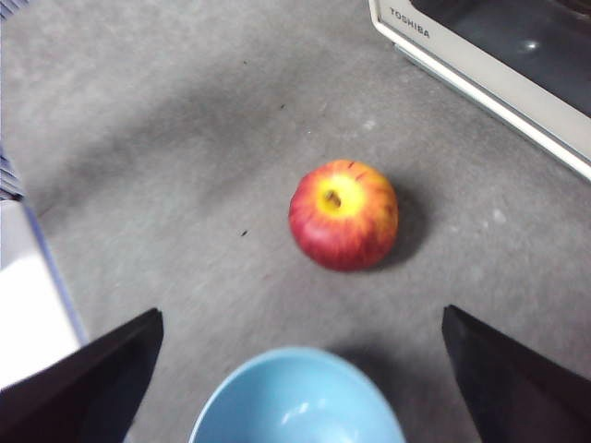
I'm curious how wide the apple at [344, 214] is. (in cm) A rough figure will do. 7
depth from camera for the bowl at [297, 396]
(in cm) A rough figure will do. 26
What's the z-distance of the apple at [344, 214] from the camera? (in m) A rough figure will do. 0.26
